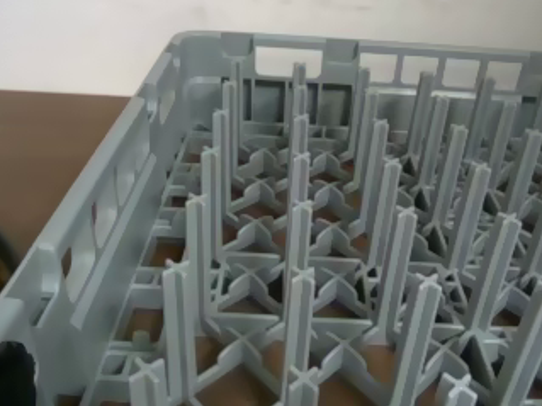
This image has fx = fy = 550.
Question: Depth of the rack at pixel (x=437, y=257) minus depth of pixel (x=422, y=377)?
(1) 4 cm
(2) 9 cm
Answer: 2

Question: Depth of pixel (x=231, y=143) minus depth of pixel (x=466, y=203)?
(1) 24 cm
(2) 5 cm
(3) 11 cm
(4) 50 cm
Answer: 3

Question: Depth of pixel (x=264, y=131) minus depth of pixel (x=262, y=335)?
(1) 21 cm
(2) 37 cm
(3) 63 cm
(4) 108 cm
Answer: 1

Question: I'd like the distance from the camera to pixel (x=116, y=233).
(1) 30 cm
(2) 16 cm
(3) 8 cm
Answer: 1

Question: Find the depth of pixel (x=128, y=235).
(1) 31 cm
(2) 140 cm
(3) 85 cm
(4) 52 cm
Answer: 1

